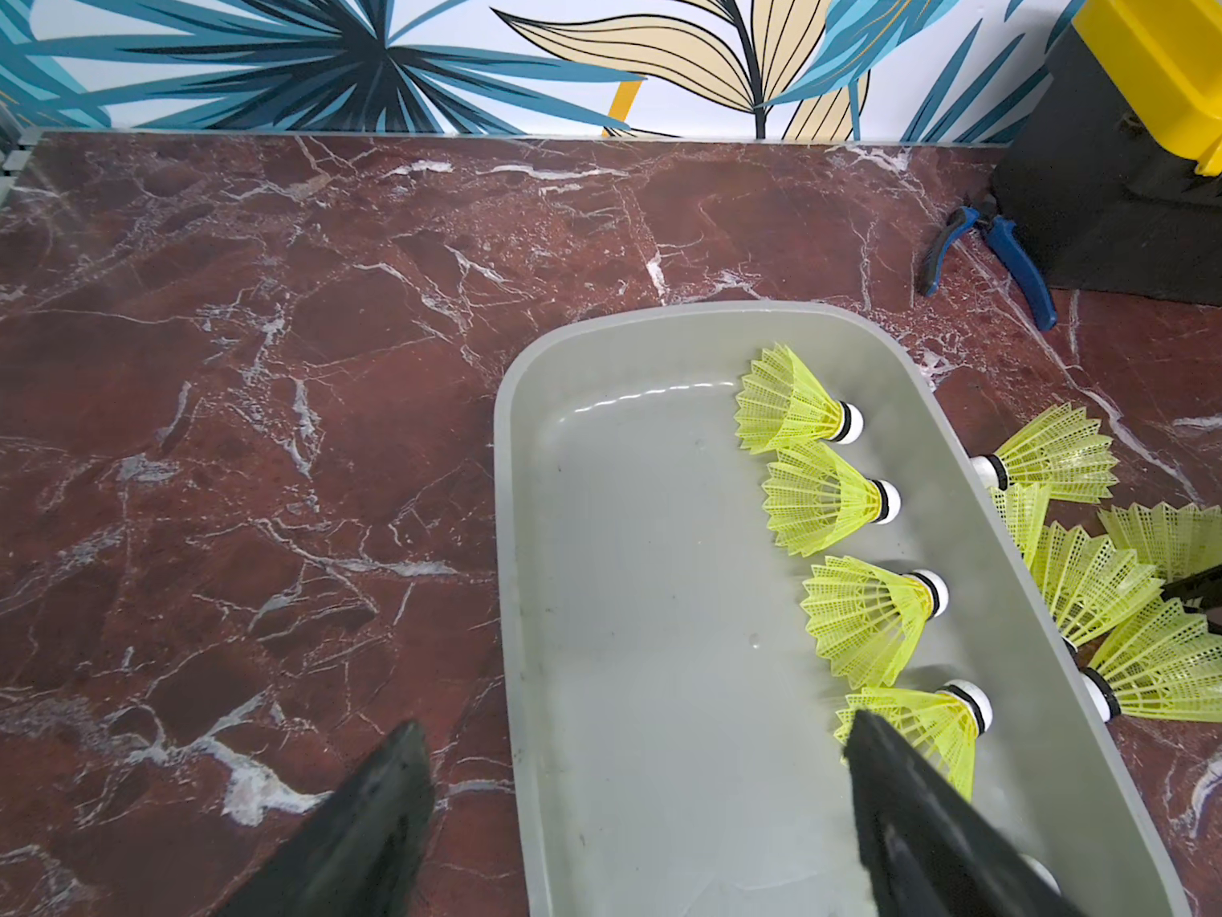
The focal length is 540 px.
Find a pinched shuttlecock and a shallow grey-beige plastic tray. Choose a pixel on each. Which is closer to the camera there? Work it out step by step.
Pinched shuttlecock: at (788, 413), depth ≈ 32.3 cm
Shallow grey-beige plastic tray: at (680, 774), depth ≈ 26.8 cm
Comparison: 26.8 < 32.3
Closer: shallow grey-beige plastic tray
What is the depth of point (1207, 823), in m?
0.29
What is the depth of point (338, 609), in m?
0.29
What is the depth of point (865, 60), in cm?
52.2
